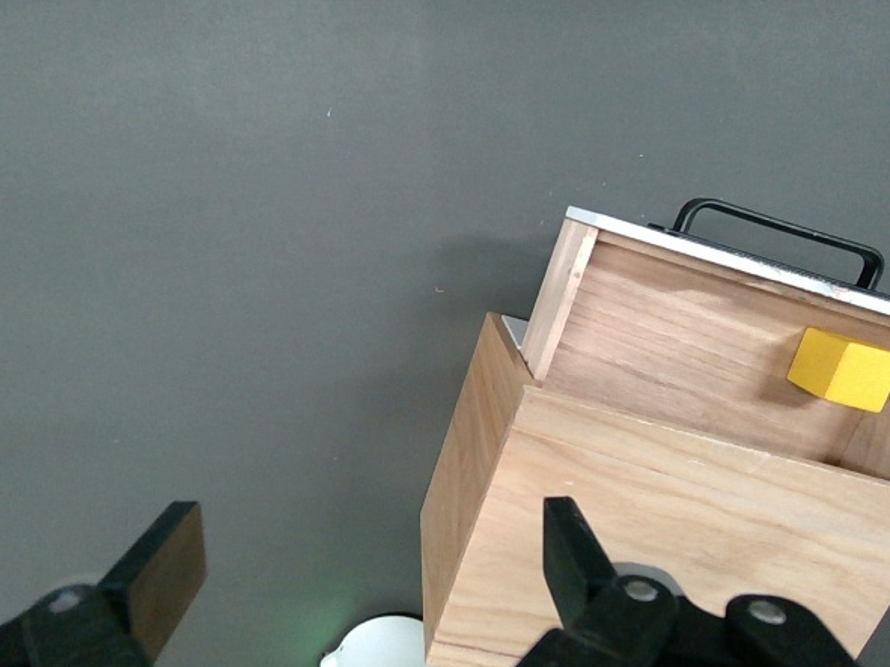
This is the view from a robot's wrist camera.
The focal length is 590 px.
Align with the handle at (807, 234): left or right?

right

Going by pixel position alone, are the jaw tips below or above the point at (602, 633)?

above

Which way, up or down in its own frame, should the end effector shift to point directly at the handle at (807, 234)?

up

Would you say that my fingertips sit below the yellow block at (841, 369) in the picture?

yes

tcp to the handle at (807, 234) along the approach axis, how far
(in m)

0.296

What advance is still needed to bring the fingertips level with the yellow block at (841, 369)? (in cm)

28.4

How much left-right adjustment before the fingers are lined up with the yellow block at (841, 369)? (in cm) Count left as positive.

-34.1

